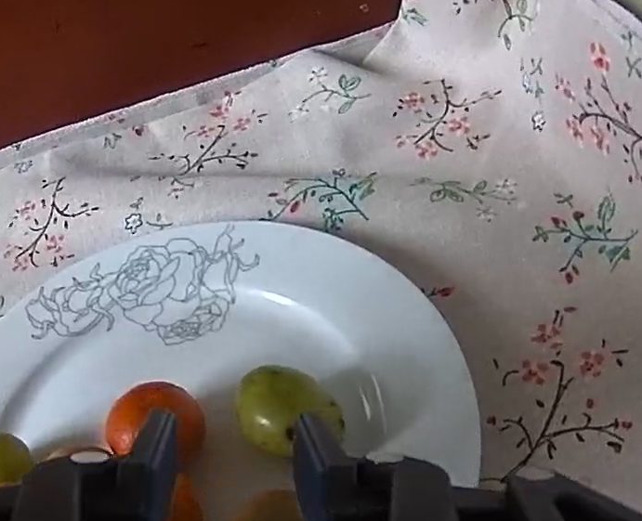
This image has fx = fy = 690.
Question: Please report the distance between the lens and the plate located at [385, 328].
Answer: 237 mm.

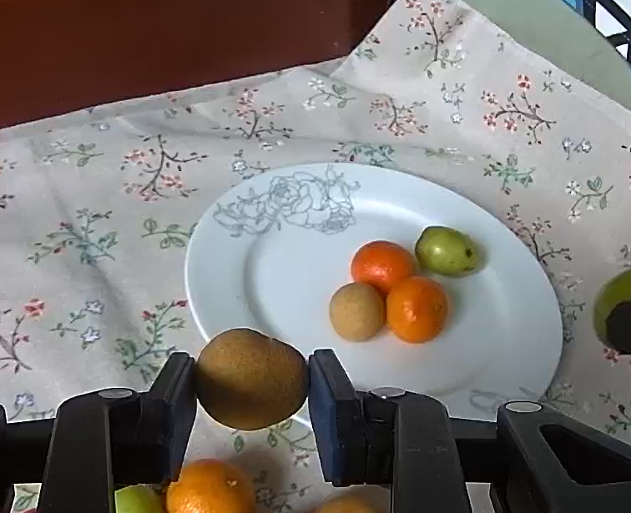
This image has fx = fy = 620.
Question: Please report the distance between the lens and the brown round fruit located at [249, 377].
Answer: 146 mm.

